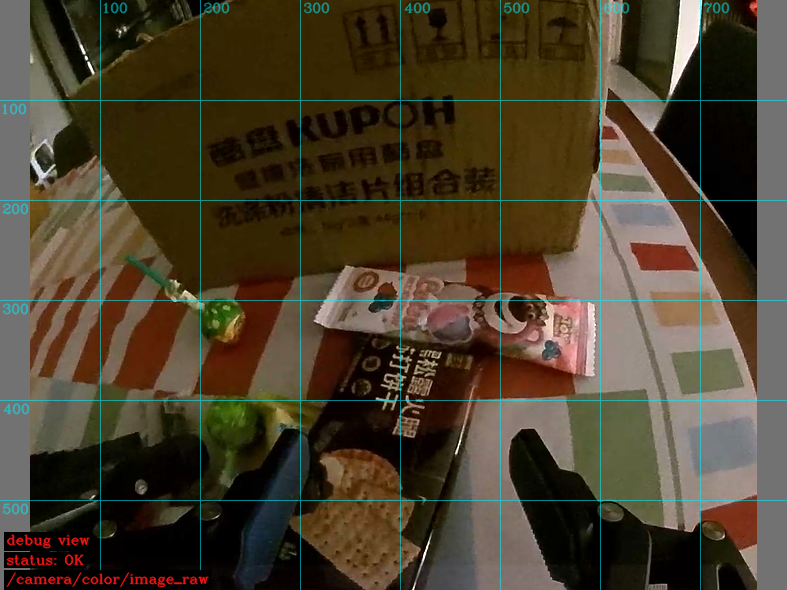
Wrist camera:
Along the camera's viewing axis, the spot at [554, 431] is 5.3in out.
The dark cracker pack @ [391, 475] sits 4.4in from the camera.
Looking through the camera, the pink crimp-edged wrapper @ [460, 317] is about 6.5in away.
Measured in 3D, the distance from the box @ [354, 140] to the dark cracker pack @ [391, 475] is 4.8in.
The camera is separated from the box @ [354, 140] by 5.6in.
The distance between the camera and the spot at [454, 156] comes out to 5.8in.
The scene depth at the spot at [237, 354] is 7.4in.
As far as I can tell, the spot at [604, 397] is 5.4in from the camera.
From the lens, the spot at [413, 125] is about 5.4in away.
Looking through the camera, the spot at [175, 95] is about 4.8in away.
